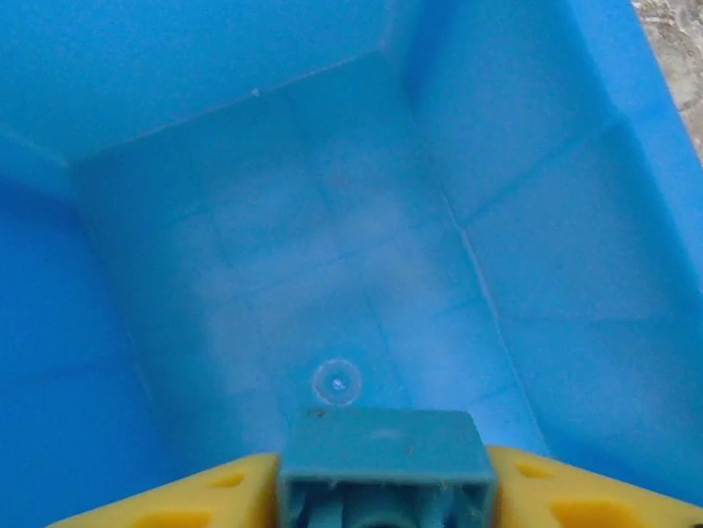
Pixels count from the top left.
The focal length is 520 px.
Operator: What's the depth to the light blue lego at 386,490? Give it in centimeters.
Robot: approx. 7.7 cm
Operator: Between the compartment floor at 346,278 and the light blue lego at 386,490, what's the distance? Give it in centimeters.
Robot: approx. 11.6 cm
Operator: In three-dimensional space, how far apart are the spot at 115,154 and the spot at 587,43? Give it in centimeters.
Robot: approx. 16.2 cm
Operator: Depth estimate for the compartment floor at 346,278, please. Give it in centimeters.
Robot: approx. 18.9 cm
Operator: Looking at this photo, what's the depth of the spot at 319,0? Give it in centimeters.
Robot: approx. 15.4 cm
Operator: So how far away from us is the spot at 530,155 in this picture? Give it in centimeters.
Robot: approx. 11.9 cm
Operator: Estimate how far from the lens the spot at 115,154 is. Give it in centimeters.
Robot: approx. 19.0 cm
